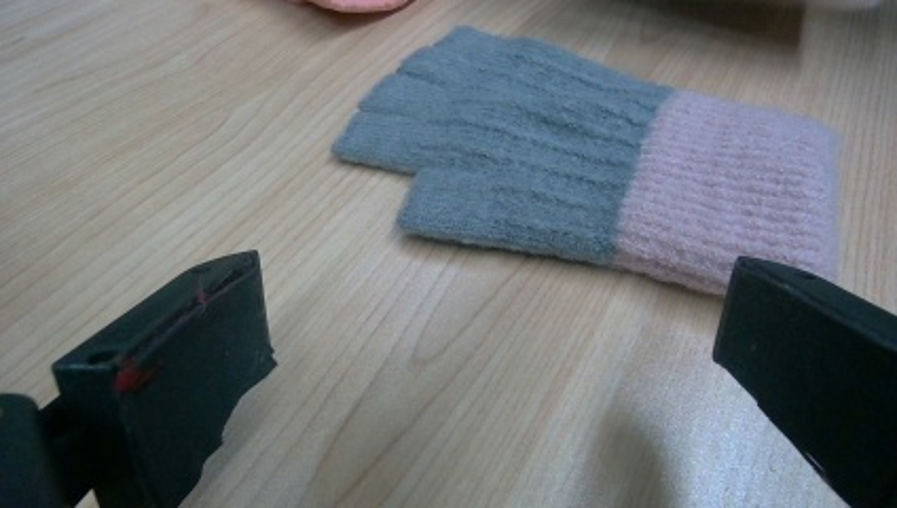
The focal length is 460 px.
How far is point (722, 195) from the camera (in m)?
0.133
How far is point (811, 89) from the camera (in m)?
0.188
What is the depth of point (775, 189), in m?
0.132
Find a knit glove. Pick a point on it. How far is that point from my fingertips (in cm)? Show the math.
Where the fingertips would meet: at (487, 284), depth ~ 11.4 cm
Knit glove: at (587, 164), depth ~ 14.8 cm
Forward = object depth - fingertip depth = 14.8 - 11.4 = 3.4 cm
Right of the fingertips ~ 3.5 cm
Down from the fingertips ~ -3.7 cm
Straight-line distance = sqrt(forward**2 + right**2 + down**2) = sqrt(3.4**2 + 3.5**2 + (-3.7)**2) = 6.1 cm
